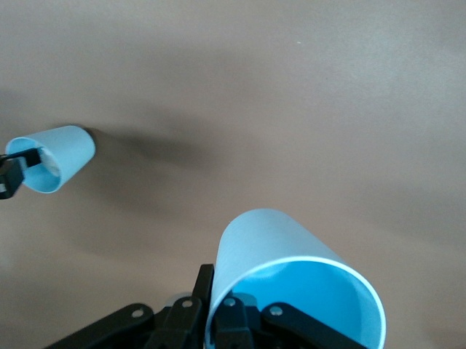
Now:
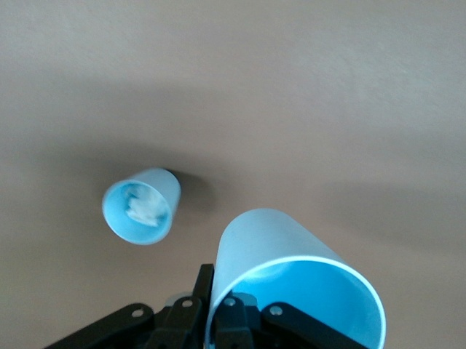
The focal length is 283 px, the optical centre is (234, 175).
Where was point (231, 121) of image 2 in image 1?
[143, 72]
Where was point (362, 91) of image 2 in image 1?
[260, 56]
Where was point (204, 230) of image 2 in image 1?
[120, 172]
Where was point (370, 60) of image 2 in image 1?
[268, 27]
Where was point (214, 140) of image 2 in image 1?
[128, 88]
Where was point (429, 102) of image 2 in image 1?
[320, 75]
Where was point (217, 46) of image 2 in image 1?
out of view
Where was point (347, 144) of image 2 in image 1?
[246, 106]
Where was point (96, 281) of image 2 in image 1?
[27, 207]
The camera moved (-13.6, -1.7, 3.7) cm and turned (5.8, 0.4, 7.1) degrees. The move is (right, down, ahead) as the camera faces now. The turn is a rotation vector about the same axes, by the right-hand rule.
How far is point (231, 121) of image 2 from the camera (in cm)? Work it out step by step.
In image 1: (143, 72)
Lens distortion: small
Corrected for the turn = (143, 72) rotated by (-5.8, -0.4, -7.1) degrees = (133, 115)
Disparity in x = 133 - 231 = -98 px
Pixels from centre = 133 - 234 = -101 px
Depth = (focal length · move right - pixels from centre · move ahead) / disparity = (283 · (-13.6) - (-101) · 3.7) / (-98) = (-3848.8 - (-373.7)) / (-98) = -3475.1 / (-98) = 35.5 cm
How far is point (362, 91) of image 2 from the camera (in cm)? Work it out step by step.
In image 1: (260, 56)
Lens distortion: small
Corrected for the turn = (260, 56) rotated by (-5.8, -0.4, -7.1) degrees = (244, 86)
Disparity in x = 244 - 362 = -118 px
Pixels from centre = 244 - 234 = 10 px
Depth = (focal length · move right - pixels from centre · move ahead) / disparity = (283 · (-13.6) - 10 · 3.7) / (-118) = (-3848.8 - 37) / (-118) = -3885.8 / (-118) = 32.9 cm
